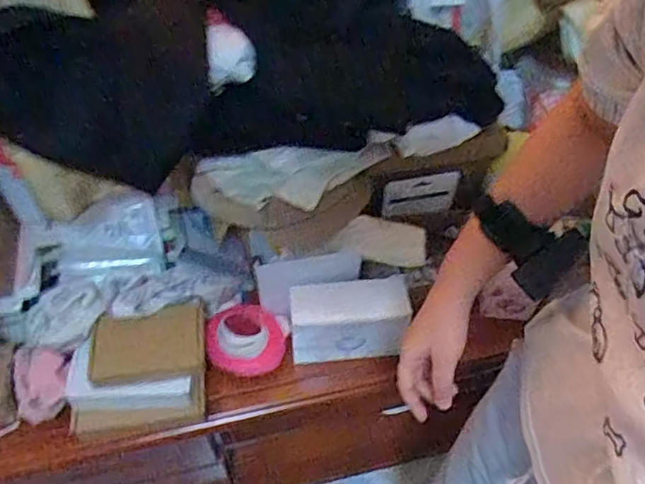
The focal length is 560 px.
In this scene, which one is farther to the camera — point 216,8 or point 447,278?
point 216,8

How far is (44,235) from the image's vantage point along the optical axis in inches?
29.35

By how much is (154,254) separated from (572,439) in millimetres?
565

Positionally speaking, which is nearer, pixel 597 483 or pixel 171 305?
pixel 597 483

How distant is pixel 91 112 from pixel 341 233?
1.110 feet

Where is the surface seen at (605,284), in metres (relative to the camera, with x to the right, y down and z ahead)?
(0.192, 0.029, 0.382)

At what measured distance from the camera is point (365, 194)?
72.9cm

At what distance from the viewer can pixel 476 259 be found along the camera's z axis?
0.510 meters

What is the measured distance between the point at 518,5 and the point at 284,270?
56.0 cm

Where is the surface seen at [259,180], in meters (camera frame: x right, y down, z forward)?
(-0.078, -0.075, 0.694)

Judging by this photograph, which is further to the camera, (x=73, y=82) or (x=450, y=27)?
(x=450, y=27)

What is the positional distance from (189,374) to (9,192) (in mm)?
320

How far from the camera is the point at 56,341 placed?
698 millimetres

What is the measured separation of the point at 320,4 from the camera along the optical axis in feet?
2.205

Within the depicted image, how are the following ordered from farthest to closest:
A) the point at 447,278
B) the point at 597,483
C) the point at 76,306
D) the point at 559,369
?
the point at 76,306 > the point at 447,278 > the point at 559,369 > the point at 597,483

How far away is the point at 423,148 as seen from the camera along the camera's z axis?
71.7 cm

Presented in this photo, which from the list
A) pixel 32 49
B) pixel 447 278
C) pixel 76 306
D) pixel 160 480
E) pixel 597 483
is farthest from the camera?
pixel 160 480

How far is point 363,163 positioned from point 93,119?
33.3 centimetres

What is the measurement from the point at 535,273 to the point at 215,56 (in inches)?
15.56

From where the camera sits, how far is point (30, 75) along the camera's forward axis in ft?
2.068

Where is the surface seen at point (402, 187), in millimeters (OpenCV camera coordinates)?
(111, -76, 785)

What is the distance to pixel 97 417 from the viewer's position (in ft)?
2.303

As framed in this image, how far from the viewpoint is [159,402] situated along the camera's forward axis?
27.66 inches
